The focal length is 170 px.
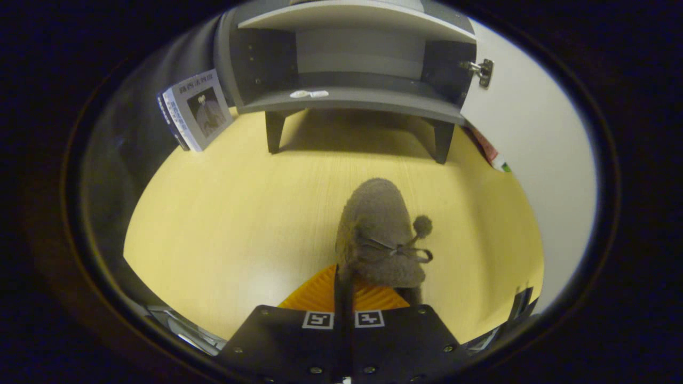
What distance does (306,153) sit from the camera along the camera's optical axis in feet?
0.97

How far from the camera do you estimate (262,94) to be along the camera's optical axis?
218 mm

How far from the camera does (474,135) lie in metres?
0.35

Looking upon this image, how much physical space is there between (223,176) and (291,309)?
30.7 cm

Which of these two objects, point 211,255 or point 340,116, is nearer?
point 211,255

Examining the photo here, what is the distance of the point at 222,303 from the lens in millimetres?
139

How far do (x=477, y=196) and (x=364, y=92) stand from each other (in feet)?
0.86

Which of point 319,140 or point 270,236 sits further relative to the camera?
point 319,140

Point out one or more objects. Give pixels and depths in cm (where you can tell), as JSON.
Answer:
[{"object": "grey fuzzy shoe", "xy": [379, 229]}, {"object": "booklet", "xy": [198, 109]}, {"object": "white cabinet door", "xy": [533, 139]}, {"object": "dark grey shoe cabinet", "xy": [352, 98], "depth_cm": 18.9}]

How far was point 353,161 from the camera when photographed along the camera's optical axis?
0.921 ft

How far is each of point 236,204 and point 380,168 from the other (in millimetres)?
235

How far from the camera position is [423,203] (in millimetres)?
228

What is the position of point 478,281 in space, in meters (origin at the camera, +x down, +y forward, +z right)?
(0.123, 0.151, 0.172)

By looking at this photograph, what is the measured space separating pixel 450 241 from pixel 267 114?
348 millimetres

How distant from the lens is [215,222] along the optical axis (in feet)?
0.70

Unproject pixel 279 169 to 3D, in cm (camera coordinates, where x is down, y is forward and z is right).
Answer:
(-5.7, 27.4, -11.0)

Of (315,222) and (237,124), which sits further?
(237,124)

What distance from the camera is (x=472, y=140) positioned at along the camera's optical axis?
0.34 metres
